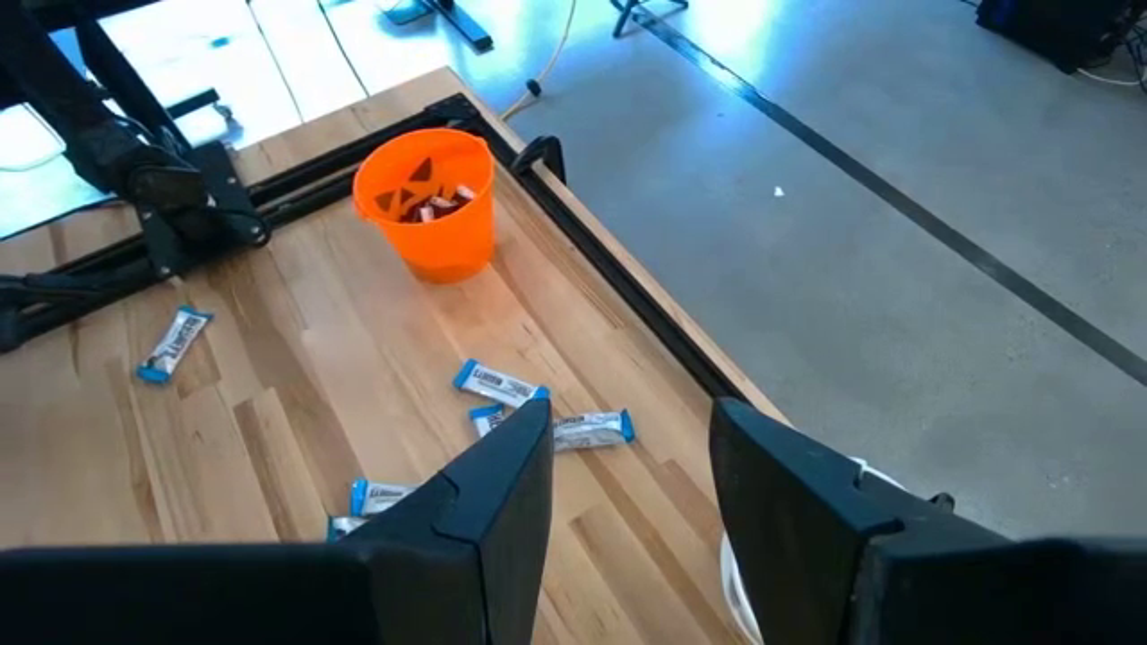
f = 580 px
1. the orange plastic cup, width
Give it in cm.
about 14.1 centimeters
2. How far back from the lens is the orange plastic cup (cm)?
about 67.4 centimeters
